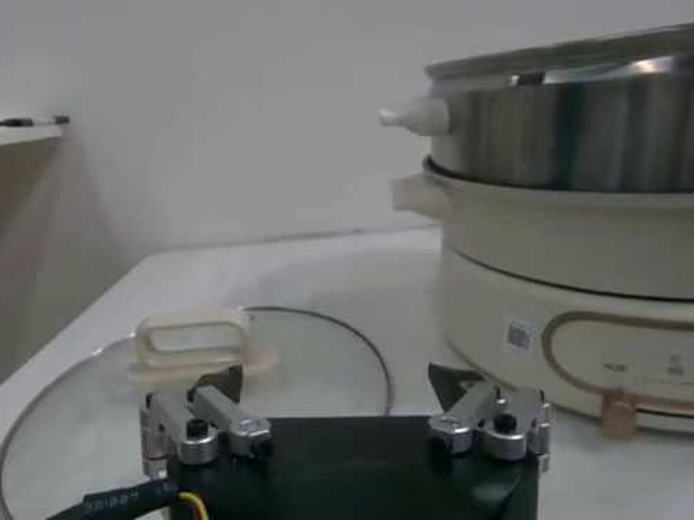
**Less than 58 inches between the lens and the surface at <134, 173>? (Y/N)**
Y

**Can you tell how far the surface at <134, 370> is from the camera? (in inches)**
13.5 inches

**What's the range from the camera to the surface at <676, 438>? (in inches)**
11.2 inches

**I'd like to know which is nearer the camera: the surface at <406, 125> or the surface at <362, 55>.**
the surface at <406, 125>

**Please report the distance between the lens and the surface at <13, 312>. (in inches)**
29.8 inches

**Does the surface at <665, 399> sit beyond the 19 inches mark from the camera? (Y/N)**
N

